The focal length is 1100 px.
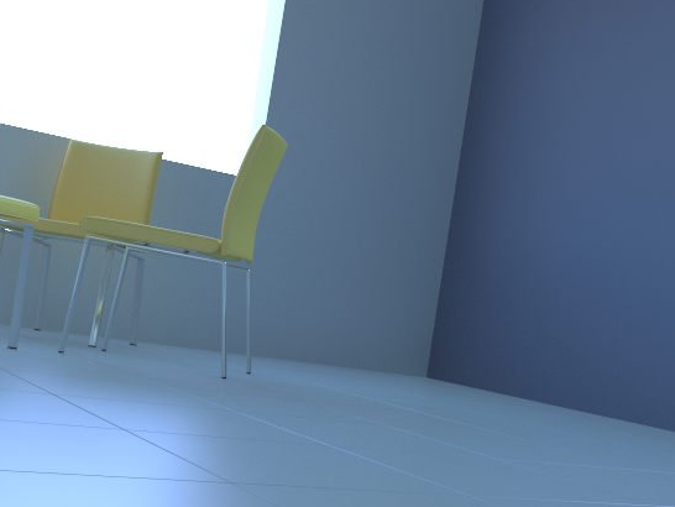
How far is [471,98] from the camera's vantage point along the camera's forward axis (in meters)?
4.99

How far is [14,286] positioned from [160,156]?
71 cm

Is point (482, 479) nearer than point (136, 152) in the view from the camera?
Yes

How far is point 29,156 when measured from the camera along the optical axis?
160 inches

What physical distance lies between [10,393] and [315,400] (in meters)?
0.98

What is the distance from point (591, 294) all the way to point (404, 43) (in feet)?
4.81

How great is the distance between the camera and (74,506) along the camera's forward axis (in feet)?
3.40

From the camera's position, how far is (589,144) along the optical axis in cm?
424

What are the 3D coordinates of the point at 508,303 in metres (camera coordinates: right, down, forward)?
(0.71, 0.21, 4.51)

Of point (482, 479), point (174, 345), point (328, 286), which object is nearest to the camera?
point (482, 479)

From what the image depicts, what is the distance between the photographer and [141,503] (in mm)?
1094

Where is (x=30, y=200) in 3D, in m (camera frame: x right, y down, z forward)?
(-1.11, -0.19, 4.06)

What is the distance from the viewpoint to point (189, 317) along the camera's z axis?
437cm

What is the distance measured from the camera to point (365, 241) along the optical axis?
15.6 ft

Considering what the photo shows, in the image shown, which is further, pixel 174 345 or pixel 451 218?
pixel 451 218

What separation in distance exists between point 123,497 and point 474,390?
3.43 m

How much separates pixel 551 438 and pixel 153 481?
157cm

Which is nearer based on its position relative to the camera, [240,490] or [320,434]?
[240,490]

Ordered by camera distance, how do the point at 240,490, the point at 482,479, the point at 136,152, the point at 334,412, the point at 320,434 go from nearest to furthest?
the point at 240,490
the point at 482,479
the point at 320,434
the point at 334,412
the point at 136,152

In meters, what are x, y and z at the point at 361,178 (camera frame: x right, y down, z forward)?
(0.11, -0.32, 4.74)

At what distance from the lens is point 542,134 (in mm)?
4504

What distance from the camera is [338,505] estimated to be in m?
1.25

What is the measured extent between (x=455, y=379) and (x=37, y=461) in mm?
3607
